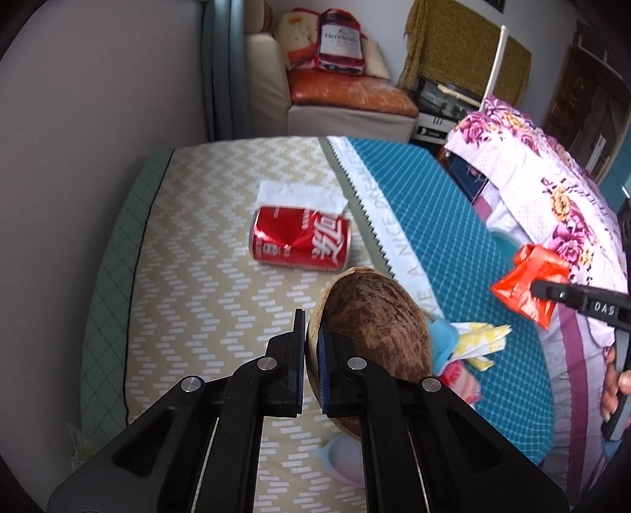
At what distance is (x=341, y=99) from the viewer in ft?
2.98

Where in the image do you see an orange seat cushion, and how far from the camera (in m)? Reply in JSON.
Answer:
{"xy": [347, 95], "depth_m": 0.914}

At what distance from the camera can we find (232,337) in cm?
21.1

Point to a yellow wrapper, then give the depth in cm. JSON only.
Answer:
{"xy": [477, 339], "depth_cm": 17.6}

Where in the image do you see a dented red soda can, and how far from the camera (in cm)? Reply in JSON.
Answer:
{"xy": [300, 245], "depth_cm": 22.2}

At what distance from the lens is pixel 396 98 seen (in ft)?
3.14

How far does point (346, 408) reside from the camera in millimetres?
67

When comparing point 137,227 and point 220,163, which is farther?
point 220,163

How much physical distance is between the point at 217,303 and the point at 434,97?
6.257 ft

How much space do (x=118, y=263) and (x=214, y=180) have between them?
0.612 ft

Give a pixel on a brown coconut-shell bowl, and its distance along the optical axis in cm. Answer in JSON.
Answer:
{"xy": [379, 328], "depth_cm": 15.3}

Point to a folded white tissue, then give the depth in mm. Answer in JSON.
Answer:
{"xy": [300, 193], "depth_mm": 303}

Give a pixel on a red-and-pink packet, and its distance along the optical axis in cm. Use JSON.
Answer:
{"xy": [458, 375], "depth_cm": 16.6}

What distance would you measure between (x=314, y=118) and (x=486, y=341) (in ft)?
3.52

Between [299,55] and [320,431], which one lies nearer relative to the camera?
[320,431]

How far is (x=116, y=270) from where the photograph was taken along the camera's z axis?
23.4 centimetres

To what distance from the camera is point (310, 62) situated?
3.350 feet

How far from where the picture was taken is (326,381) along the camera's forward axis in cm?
7.6

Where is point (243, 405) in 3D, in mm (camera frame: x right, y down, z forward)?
(-18, 42, 57)

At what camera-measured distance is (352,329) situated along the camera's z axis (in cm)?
15.5

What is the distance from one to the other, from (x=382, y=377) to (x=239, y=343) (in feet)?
0.55

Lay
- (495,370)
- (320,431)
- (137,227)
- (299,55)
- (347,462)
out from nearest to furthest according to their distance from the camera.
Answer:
1. (347,462)
2. (320,431)
3. (495,370)
4. (137,227)
5. (299,55)

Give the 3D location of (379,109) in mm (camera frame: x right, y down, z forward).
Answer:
(332, -690, 947)
